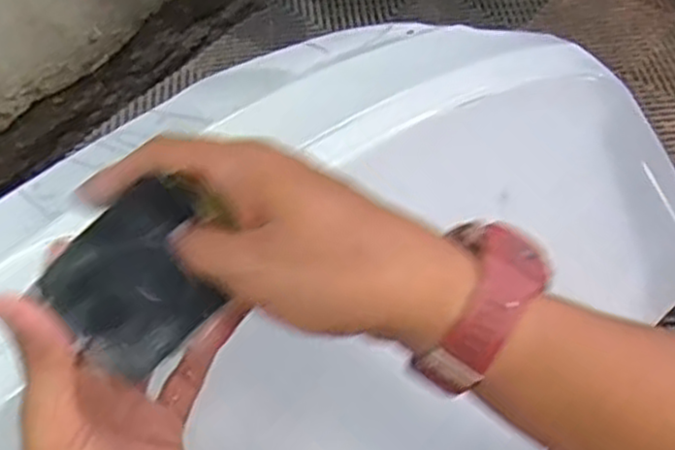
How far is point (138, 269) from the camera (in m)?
0.352
